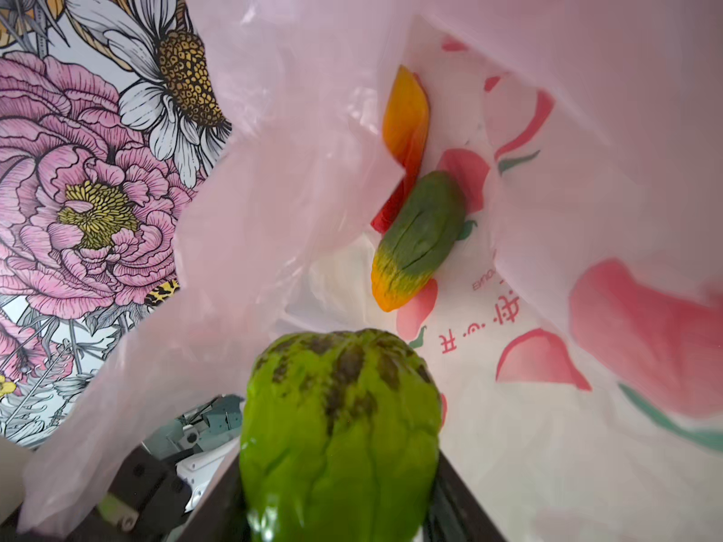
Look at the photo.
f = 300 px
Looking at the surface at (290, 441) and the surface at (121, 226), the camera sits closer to the surface at (290, 441).
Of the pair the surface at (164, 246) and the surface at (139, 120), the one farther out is the surface at (164, 246).
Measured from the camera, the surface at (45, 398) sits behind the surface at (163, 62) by 12.7 centimeters.
